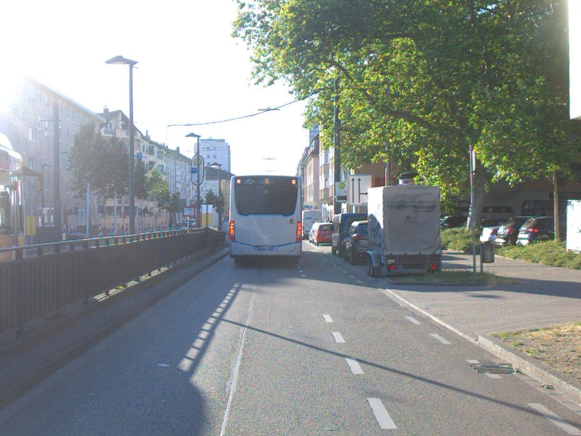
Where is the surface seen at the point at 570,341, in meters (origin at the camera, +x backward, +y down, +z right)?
(-8.98, 1.44, 3.44)

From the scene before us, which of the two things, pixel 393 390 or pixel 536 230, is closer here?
pixel 393 390

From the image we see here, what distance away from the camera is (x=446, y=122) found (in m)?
36.4

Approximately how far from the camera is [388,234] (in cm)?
2012

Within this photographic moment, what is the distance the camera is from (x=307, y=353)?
860 centimetres

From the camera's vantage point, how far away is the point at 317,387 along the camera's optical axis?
6.79 metres

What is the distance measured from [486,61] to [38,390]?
107 ft

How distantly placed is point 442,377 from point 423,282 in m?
11.1

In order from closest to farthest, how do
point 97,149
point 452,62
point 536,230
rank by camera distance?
1. point 536,230
2. point 452,62
3. point 97,149

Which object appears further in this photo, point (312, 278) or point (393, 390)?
point (312, 278)

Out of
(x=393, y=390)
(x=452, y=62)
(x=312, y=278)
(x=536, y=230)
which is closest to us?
(x=393, y=390)

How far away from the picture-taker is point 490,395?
659 cm

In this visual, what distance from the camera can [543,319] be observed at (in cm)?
1153

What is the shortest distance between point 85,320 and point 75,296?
35 cm

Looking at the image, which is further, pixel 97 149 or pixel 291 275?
pixel 97 149

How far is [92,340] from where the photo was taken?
344 inches

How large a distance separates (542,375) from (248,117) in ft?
125

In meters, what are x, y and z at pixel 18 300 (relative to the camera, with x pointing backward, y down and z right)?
(-7.76, 0.84, -2.94)

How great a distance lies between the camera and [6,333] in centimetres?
735

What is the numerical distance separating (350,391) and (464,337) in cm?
400

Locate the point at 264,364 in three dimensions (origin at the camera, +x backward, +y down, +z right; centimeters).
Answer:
(-782, 151, -28)

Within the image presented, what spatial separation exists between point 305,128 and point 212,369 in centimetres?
4802

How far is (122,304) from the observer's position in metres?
12.0
